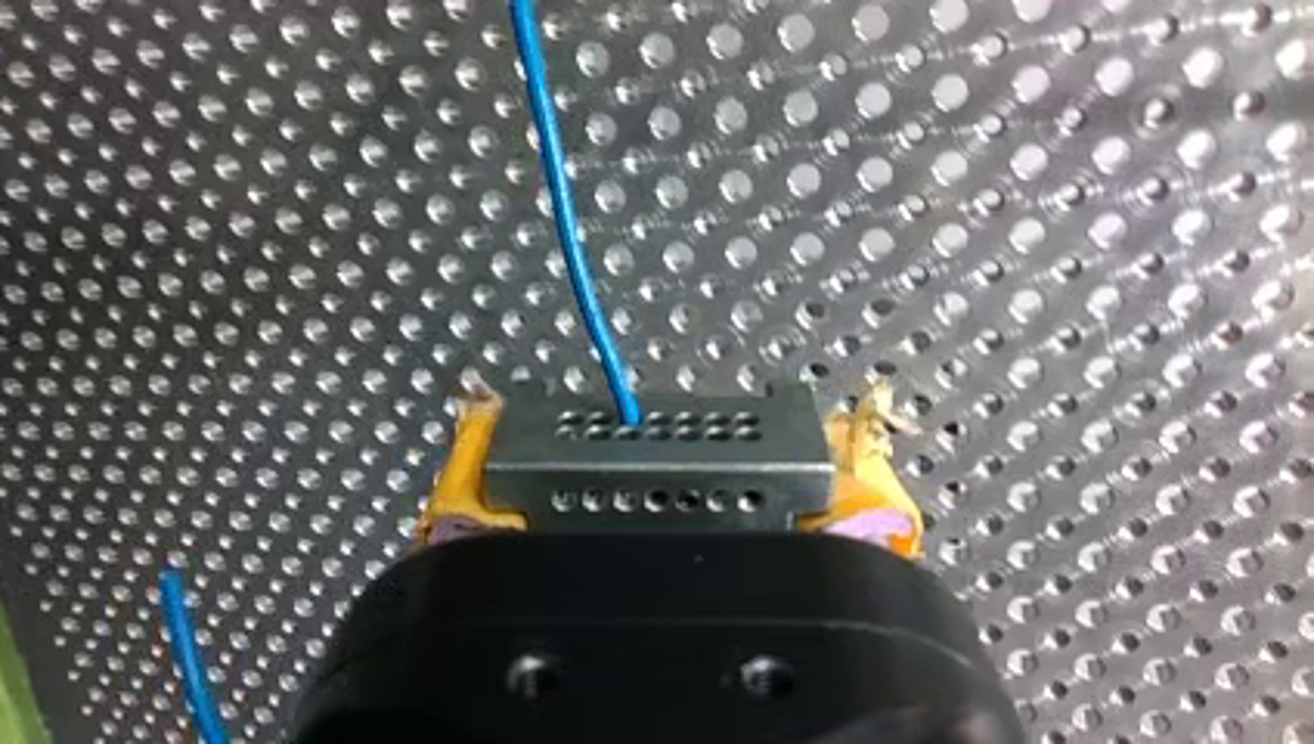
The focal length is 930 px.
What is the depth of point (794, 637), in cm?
7.7
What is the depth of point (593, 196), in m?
0.289
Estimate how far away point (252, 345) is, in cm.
35.0
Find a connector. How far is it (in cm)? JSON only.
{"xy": [652, 478], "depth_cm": 11.7}
